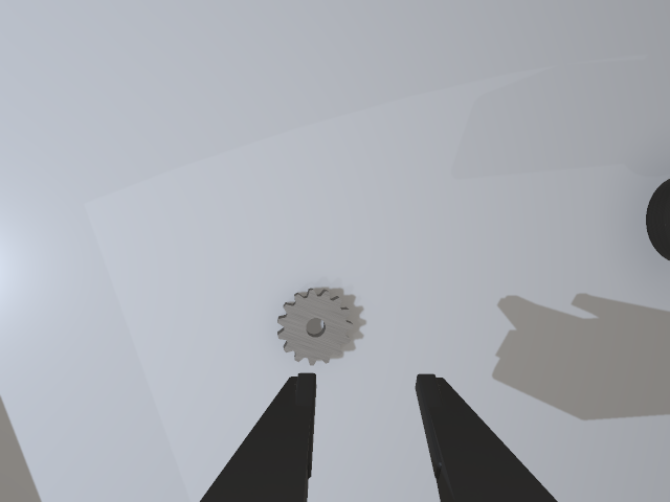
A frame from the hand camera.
Does the point at [275, 24] fall at a range of less than 50 centimeters from the camera?
=> yes
Tell me the distance from the viewpoint to the point at [226, 133]. [cm]
=> 21.7
Guess how far the gear at [319, 340] is from the lens. [cm]
=> 21.9
Work out which of the point at [535, 370] and the point at [177, 41] is closer to the camera.
=> point at [177, 41]
